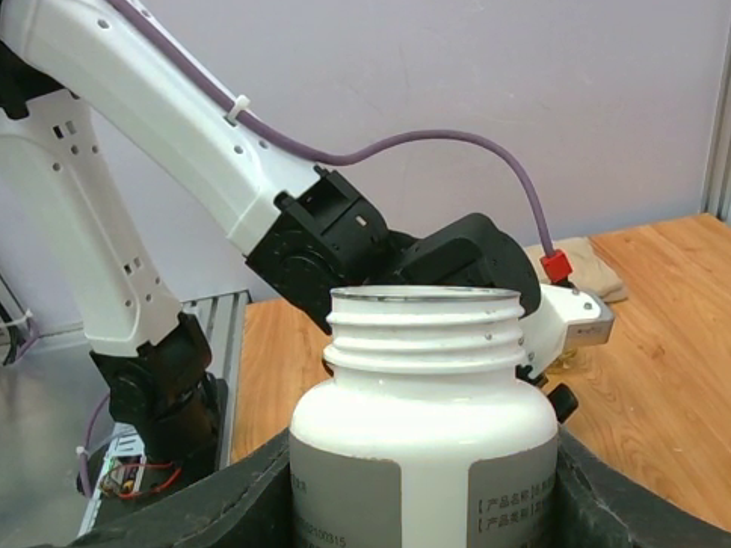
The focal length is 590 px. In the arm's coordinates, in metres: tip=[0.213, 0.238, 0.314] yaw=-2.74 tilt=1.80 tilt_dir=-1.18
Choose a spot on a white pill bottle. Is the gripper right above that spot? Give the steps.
White pill bottle: at (423, 449)
Spot straight below the gripper: below the picture
Offset right in the picture ~ 0.004 m
Offset up in the picture ~ -0.046 m (as if seen from straight overhead; perspective puts the point's pixel above the landing spot)
Picture right, in the arm's axes = (cos(yaw), sin(yaw)) = (cos(-2.74), sin(-2.74)) = (-0.920, -0.391)
Picture up, in the arm's axes = (-sin(yaw), cos(yaw)) = (0.391, -0.920)
Move = offset right * picture right + offset up * picture up = 0.004 * (-0.920, -0.391) + (-0.046) * (0.391, -0.920) = (-0.022, 0.041) m
Goal = tip + move = (0.213, 0.238) + (-0.022, 0.041) = (0.191, 0.279) m
Length of the move = sqrt((-0.022)**2 + 0.041**2) = 0.047 m
Lined up (within 0.02 m)? 0.047 >= 0.02, so no
